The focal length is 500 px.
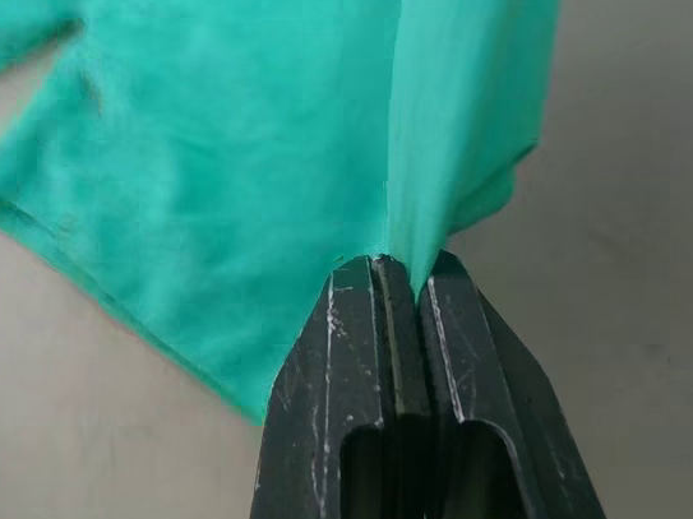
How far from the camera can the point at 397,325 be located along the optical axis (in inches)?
2.67

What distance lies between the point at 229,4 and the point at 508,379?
0.195 m

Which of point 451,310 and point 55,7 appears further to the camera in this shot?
point 55,7

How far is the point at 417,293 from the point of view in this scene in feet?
0.238

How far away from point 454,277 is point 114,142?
0.162 meters

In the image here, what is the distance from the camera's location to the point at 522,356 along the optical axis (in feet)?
0.212

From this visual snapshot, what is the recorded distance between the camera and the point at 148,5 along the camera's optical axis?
209 mm

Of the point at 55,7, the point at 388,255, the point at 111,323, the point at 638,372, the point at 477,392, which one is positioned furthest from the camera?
the point at 55,7

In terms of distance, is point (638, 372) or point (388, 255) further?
point (638, 372)

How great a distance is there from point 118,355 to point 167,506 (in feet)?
0.150

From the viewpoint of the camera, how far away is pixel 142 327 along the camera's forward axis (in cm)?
15.3

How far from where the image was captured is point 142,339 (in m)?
0.149

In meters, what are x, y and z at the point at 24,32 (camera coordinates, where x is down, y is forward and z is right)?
(-0.106, 0.228, -0.150)

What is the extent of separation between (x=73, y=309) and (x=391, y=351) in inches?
5.29

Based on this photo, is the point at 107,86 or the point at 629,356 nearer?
the point at 629,356

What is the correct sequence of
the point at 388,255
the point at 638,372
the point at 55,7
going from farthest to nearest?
the point at 55,7 → the point at 638,372 → the point at 388,255

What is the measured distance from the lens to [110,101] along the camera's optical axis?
0.195m

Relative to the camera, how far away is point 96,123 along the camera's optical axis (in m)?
0.195

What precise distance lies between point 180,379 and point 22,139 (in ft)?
0.426

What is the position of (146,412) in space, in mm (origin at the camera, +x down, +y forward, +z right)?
(43, 142, -56)

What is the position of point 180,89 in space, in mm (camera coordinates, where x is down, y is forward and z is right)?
(-65, 190, -64)

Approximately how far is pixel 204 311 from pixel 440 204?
0.311ft

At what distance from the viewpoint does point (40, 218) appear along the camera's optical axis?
183mm
